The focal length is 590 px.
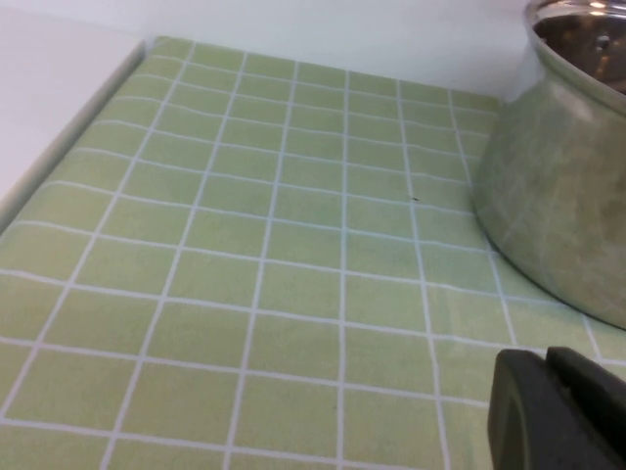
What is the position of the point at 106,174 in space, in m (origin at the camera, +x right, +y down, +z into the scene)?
(-0.138, -0.046, 0.403)

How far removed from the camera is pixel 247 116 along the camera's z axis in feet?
1.637

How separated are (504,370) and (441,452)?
192 mm

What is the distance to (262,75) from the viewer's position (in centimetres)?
56.2

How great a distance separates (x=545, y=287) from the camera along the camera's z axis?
1.227 ft

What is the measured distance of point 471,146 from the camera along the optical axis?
519 millimetres

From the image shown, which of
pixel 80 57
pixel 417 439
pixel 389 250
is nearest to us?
pixel 417 439

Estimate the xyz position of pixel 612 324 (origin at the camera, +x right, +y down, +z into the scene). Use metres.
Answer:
(0.184, 0.050, 0.362)

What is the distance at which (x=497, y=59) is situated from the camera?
583 millimetres

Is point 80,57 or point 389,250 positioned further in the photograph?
point 80,57

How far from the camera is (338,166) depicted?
460mm

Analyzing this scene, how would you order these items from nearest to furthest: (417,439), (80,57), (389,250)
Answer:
(417,439) < (389,250) < (80,57)

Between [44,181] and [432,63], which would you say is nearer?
[44,181]

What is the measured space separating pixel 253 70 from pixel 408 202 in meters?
0.229

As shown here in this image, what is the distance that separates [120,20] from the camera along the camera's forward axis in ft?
1.919

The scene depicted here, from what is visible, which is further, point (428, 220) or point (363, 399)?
point (428, 220)

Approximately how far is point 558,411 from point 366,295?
0.876ft

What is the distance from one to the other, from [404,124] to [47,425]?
38.5cm

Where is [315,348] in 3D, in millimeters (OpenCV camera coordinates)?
(3, 56, 315)

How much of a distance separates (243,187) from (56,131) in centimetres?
14.4

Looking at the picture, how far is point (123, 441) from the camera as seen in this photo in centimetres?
25.8

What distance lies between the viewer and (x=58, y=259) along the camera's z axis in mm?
335

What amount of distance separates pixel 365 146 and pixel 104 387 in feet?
0.972
